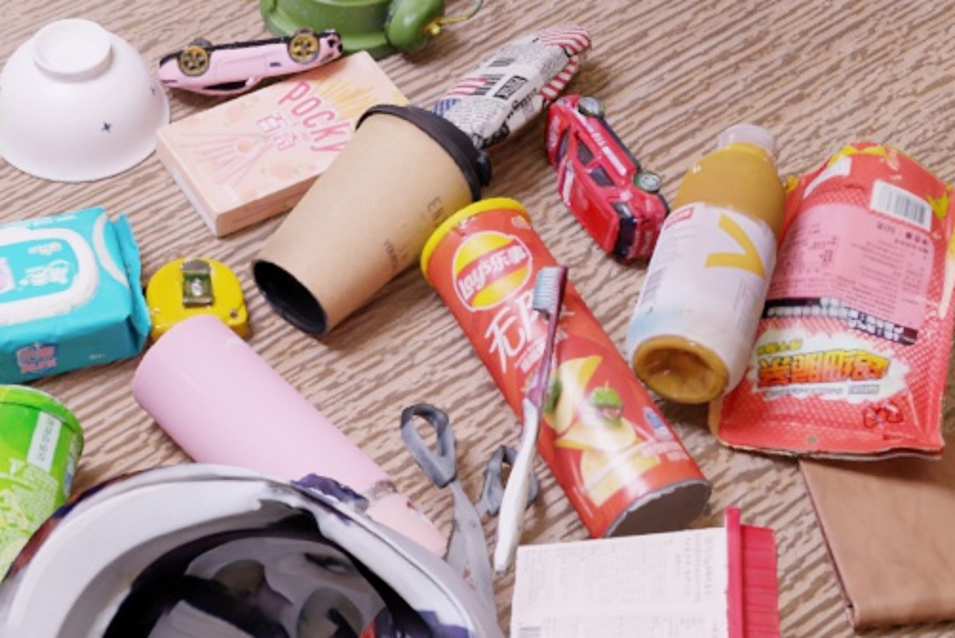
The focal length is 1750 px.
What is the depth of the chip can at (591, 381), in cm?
96.8
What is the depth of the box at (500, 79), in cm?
112.2
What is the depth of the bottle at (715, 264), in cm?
101.1
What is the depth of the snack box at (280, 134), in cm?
111.2
